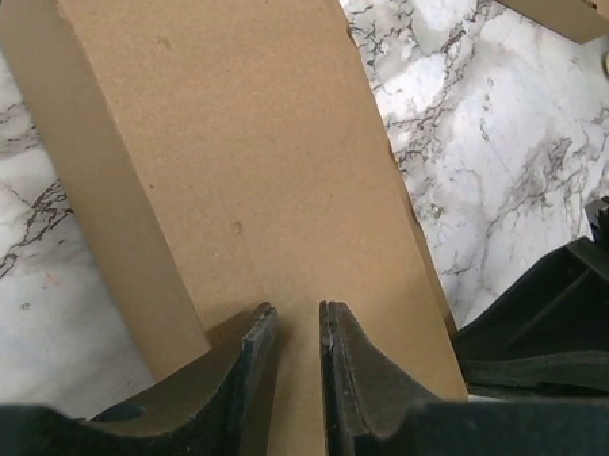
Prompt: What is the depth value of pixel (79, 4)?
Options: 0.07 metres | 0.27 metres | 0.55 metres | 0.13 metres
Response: 0.13 metres

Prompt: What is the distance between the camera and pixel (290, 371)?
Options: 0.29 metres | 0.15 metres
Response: 0.15 metres

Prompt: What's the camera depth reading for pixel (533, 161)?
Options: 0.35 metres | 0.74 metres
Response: 0.35 metres

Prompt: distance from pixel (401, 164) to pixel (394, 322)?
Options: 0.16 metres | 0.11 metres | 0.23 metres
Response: 0.11 metres

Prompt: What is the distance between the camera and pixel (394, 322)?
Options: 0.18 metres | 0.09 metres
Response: 0.18 metres

